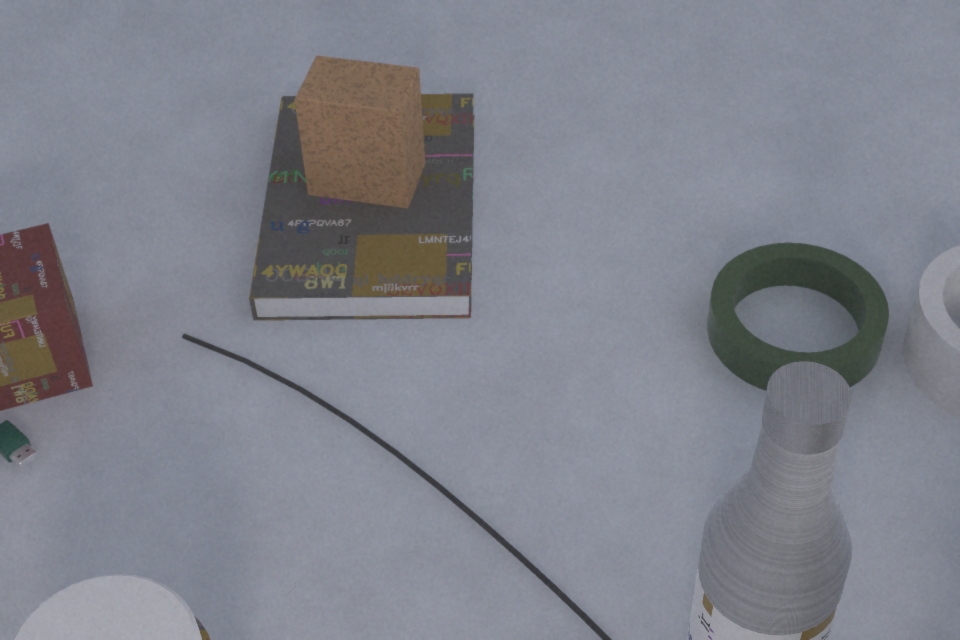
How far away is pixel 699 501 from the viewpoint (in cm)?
78.0

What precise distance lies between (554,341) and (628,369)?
48 millimetres

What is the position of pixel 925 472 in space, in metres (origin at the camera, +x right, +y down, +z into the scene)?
(0.240, 0.082, 0.790)

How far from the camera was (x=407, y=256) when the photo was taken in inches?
34.86

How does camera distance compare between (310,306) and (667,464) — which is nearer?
(667,464)

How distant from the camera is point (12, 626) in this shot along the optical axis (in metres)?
0.738

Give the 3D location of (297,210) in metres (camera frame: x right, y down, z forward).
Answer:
(-0.114, -0.068, 0.916)

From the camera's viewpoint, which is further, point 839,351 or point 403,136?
point 403,136

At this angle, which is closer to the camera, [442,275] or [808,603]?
[808,603]

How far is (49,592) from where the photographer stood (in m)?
0.751

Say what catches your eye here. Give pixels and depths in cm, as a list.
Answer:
- box [361, 130]: 87.5 cm
- plug [15, 445]: 80.5 cm

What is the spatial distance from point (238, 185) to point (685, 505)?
0.375m

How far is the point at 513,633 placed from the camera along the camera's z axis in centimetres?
72.8

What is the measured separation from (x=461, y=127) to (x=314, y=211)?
0.397ft

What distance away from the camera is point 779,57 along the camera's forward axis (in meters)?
1.044

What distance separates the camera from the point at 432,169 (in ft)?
3.083

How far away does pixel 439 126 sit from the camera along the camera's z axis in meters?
0.969

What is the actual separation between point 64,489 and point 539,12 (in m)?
0.511
